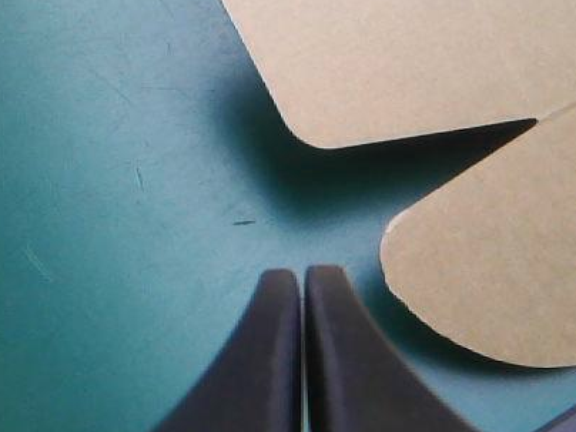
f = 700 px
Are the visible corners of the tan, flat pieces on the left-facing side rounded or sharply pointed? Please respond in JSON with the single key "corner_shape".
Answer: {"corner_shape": "rounded"}
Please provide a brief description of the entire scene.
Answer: A teal-green surface with scratches and small dark marks fills much of the view. Two flat, tan, cardboard-like flaps with rounded corners extend in from the right, casting shadows on the surface. Two dark gripper fingers, slightly out of focus, point upward from the bottom edge.
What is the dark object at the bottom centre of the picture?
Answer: It is a pair of gripper fingers held side by side.
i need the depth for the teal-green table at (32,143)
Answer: 320 mm.
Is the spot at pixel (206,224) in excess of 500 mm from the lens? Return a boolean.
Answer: False
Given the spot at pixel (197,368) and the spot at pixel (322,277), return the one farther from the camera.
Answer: The spot at pixel (197,368).
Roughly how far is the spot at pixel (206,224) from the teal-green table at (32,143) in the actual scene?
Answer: 88 mm.
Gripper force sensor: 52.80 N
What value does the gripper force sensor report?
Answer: 52.80 N
